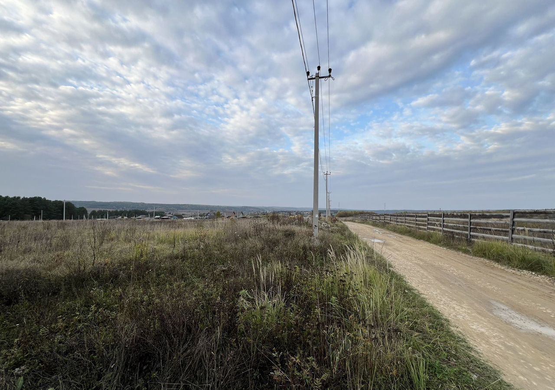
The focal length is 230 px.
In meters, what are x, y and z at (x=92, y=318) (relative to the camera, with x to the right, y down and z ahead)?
(-2.94, 1.96, 3.63)

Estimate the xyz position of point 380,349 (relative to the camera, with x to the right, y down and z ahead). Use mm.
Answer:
(1066, 1595, 2363)

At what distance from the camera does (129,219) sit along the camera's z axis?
915 inches

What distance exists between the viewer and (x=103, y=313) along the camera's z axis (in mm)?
3824

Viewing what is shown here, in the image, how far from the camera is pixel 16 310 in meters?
4.09

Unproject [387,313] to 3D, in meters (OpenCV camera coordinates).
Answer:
(1.63, 1.76, 3.38)

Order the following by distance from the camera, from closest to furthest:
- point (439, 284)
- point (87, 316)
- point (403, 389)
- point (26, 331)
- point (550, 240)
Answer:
point (403, 389) < point (26, 331) < point (87, 316) < point (439, 284) < point (550, 240)

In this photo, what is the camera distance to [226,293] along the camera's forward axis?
3865 mm

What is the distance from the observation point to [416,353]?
2.58 m

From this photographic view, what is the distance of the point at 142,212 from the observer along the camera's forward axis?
48.4m

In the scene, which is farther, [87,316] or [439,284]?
[439,284]

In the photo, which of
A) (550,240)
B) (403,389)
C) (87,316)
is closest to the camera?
(403,389)

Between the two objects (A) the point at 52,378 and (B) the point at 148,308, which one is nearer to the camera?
(A) the point at 52,378

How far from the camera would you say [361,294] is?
3.44 m

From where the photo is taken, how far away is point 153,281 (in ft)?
17.6

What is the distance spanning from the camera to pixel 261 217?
57.5 ft

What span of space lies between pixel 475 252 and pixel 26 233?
20016mm

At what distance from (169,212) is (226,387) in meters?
56.7

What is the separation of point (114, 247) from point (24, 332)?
17.9 feet

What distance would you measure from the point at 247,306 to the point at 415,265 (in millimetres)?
6634

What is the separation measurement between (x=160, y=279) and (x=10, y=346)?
254cm

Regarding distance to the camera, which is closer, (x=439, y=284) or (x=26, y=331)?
(x=26, y=331)

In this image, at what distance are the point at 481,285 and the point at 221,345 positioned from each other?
6281 mm
